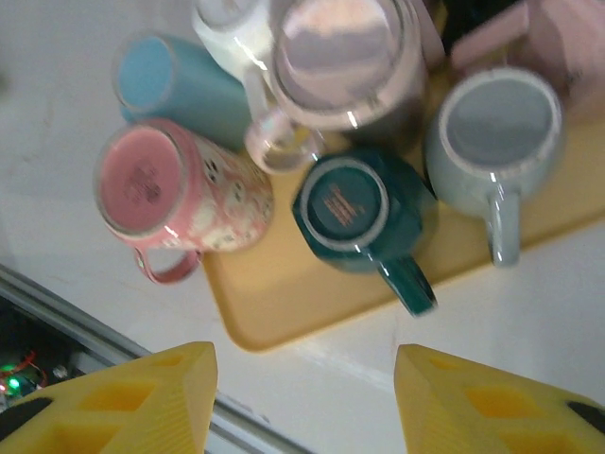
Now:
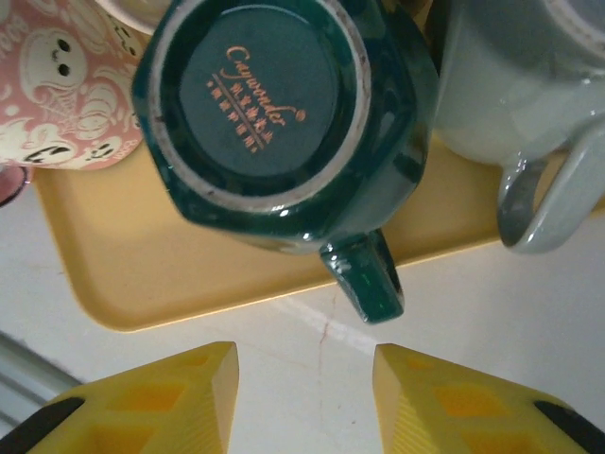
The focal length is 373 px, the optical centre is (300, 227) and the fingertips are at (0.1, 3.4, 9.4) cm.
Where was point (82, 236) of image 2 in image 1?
[230, 294]
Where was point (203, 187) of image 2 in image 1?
[324, 241]
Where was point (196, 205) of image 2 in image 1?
[320, 249]
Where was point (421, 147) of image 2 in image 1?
[416, 214]
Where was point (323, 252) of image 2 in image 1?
[379, 268]
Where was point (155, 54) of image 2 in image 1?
[303, 193]
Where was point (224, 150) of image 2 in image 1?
[332, 225]
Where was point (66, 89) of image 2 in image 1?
[238, 207]
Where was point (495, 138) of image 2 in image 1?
[471, 204]
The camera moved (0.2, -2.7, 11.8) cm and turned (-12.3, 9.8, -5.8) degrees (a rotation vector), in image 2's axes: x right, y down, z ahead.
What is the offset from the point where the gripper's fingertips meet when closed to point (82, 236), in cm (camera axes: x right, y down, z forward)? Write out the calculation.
Match in image 1: (230, 294)
Lens distortion: small
With the camera's turn undone = (230, 294) rotated by (12.3, -9.8, 5.8) degrees = (160, 203)
Disparity in x = 160 - 82 = 78 px
Pixels from centre = 160 - 300 = -140 px
Depth = (focal length × move right - pixels from centre × move ahead) / disparity = (373 × 0.2 - (-140) × 11.8) / 78 = (74.6 - (-1652)) / 78 = 1726.6 / 78 = 22.1 cm
Right of the camera ≈ -13.1 cm
Down from the camera ≈ 0.6 cm
Offset = (right, down, depth) - fingertips = (-13.1, 0.6, 22.1) - (0.1, 3.4, 9.4) = (-13.2, -2.8, 12.7) cm
Would the fingertips close on that exact spot? no
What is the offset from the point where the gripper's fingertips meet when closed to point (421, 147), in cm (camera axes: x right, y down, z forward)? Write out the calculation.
Match in image 1: (416, 214)
Lens distortion: small
With the camera's turn undone = (416, 214) rotated by (12.3, -9.8, 5.8) degrees = (356, 143)
Disparity in x = 356 - 421 = -65 px
Pixels from centre = 356 - 300 = 56 px
Depth = (focal length × move right - pixels from centre × move ahead) / disparity = (373 × 0.2 - 56 × 11.8) / (-65) = (74.6 - 660.8) / (-65) = -586.2 / (-65) = 9.0 cm
Right of the camera = (x - centre x) × depth / focal length = (421 - 300) × 9.0 / 373 = 2.9 cm
Down from the camera = (y - centre y) × depth / focal length = (147 - 227) × 9.0 / 373 = -1.9 cm
Offset = (right, down, depth) - fingertips = (2.9, -1.9, 9.0) - (0.1, 3.4, 9.4) = (2.8, -5.3, -0.4) cm
Would the fingertips close on that exact spot? no
